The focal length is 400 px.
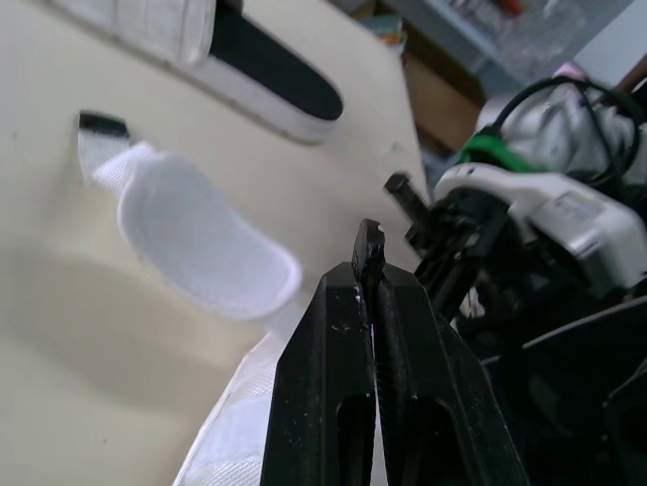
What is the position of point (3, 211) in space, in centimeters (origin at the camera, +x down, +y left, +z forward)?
(-1.2, 12.5, 15.1)

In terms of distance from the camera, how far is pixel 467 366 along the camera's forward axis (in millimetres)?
64

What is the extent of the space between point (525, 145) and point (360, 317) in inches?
8.17

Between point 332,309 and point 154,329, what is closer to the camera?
point 332,309

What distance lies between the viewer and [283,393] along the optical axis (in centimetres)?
6.1

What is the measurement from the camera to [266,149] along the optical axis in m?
0.266

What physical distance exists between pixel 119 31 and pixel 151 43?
0.017 metres

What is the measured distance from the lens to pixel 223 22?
0.280 m

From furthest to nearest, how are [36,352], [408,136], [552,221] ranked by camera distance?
[408,136] > [552,221] > [36,352]

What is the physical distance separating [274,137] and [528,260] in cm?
17.9

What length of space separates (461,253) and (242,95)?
6.84 inches

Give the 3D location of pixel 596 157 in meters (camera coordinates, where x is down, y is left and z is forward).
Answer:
(-0.050, -0.160, 0.232)

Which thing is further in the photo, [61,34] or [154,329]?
[61,34]

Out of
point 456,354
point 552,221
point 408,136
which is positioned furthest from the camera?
point 408,136

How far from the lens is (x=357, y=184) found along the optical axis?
1.006ft

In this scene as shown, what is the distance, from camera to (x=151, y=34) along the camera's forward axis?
0.763ft

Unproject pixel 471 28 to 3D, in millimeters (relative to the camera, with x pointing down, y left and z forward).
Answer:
(-664, -453, 1223)

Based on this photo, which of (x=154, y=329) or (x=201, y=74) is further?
(x=201, y=74)

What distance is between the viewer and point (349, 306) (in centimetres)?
7.4

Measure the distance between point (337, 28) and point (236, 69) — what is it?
24.2 cm

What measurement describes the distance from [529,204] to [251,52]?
21.2 cm

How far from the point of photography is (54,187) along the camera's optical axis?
16.7cm

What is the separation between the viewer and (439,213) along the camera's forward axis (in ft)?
0.744
